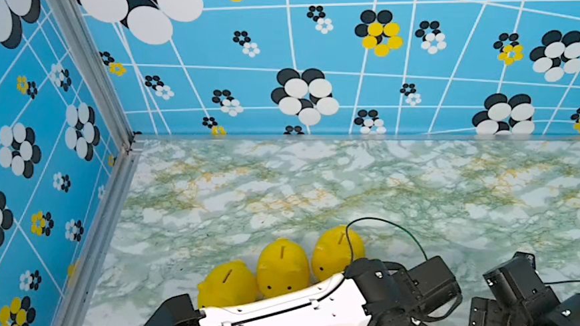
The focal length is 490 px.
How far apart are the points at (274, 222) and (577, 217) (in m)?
0.662
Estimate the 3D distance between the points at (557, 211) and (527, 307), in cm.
52.0
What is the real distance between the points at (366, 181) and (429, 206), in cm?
15.5
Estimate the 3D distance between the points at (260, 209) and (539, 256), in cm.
60.3
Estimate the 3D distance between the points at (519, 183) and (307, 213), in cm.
49.7
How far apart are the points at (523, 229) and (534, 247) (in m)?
0.047
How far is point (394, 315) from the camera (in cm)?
55.1
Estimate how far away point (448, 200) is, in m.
1.109
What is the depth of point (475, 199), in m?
1.108
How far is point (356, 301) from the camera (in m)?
0.535
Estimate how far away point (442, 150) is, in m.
1.205
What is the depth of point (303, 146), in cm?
121.9
